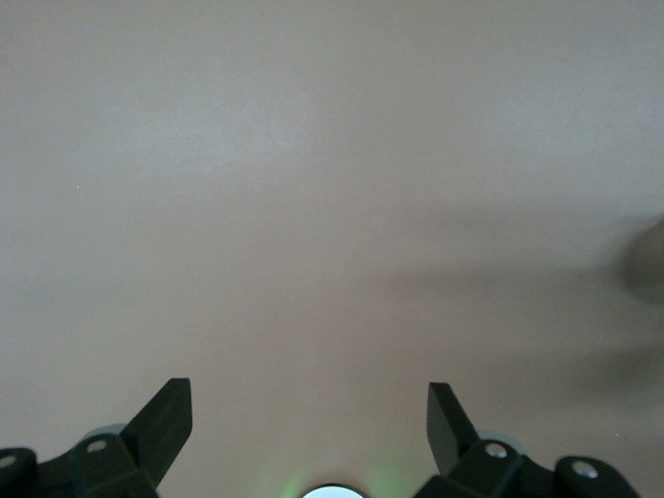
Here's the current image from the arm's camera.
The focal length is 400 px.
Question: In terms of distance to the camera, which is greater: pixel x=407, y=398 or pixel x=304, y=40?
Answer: pixel x=407, y=398

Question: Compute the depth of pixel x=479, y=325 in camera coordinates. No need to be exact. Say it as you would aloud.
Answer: sixty-four centimetres

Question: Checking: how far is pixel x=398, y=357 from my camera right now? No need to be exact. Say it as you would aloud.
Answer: sixty-five centimetres

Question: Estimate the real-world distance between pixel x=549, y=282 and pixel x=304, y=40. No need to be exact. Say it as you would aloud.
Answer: fifty-two centimetres

